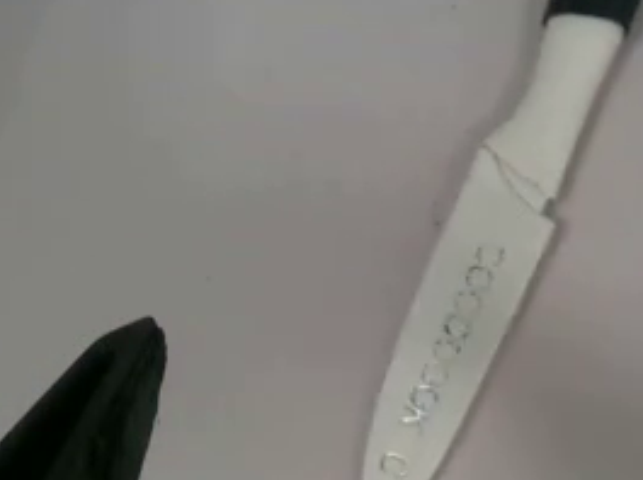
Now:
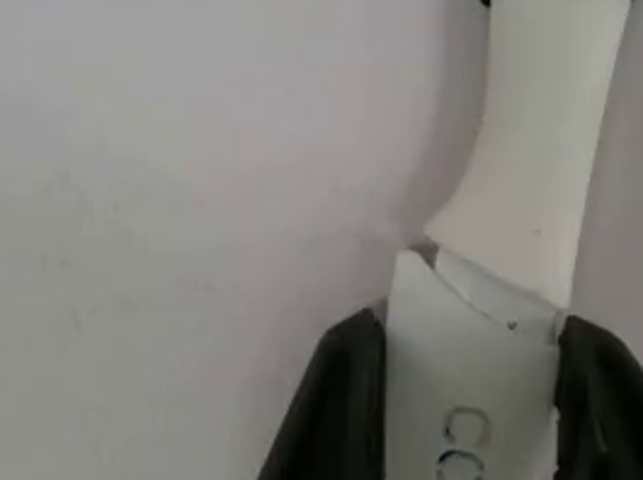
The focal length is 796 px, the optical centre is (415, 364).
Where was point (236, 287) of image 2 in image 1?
[381, 152]
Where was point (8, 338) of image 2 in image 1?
[245, 172]
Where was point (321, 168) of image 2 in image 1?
[441, 81]
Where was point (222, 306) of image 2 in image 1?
[371, 163]
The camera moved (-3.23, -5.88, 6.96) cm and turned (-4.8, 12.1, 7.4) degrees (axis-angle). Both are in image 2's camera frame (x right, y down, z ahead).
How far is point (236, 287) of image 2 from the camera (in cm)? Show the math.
Match in image 1: (381, 152)
Lens distortion: small
Without the rotation = (381, 152) rotated by (4.8, -12.1, -7.4) degrees = (172, 87)
Disparity in y = 87 - 287 = -200 px
Pixels from centre = 87 - 364 = -277 px
Depth = (focal length · move down - pixels from centre · move ahead) / disparity = (796 · (-5.88) - (-277) · 6.96) / (-200) = (-4680.48 - (-1927.92)) / (-200) = -2752.56 / (-200) = 13.8 cm
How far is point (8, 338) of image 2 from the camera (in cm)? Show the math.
Match in image 1: (245, 172)
Lens distortion: small
Without the rotation = (245, 172) rotated by (4.8, -12.1, -7.4) degrees = (20, 120)
Disparity in y = 120 - 338 = -218 px
Pixels from centre = 120 - 364 = -244 px
Depth = (focal length · move down - pixels from centre · move ahead) / disparity = (796 · (-5.88) - (-244) · 6.96) / (-218) = (-4680.48 - (-1698.24)) / (-218) = -2982.24 / (-218) = 13.7 cm
